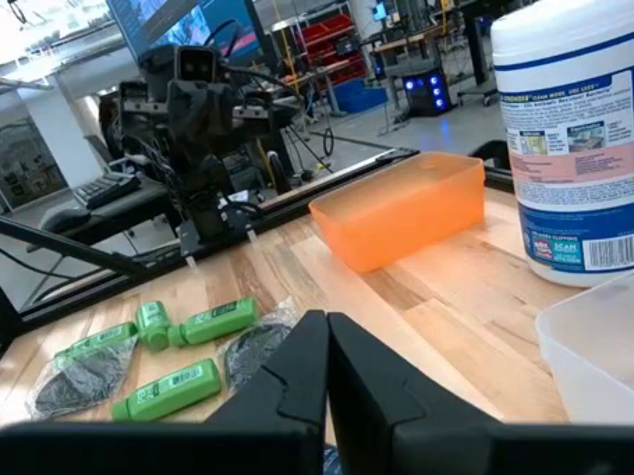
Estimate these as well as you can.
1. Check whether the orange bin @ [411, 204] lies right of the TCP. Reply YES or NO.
YES.
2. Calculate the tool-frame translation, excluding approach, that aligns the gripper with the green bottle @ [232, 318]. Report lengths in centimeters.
left 6.6, down 17.8
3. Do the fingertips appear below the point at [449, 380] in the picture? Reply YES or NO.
NO.
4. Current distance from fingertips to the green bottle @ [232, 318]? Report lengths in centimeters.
38.1
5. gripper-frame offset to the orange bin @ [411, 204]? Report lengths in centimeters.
right 12.2, down 6.2, forward 36.4
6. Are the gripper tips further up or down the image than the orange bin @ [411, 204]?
Down.
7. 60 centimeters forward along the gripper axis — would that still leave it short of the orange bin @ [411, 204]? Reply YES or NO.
NO.
